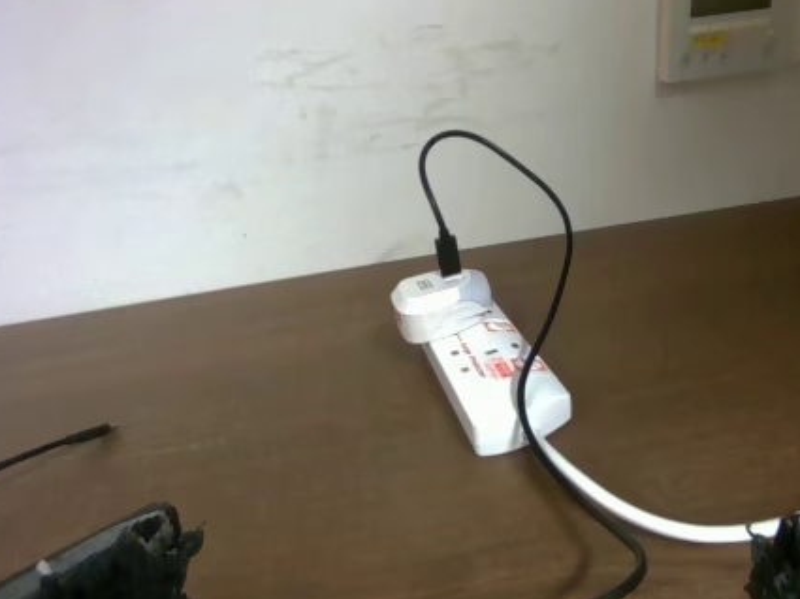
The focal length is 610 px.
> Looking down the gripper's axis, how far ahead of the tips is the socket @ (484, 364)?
28.4 cm.
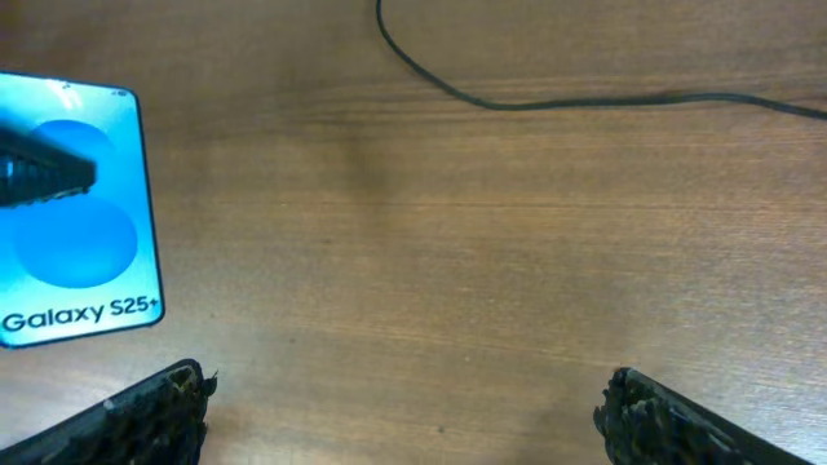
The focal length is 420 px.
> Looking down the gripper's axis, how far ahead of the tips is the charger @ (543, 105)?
26.8 cm.
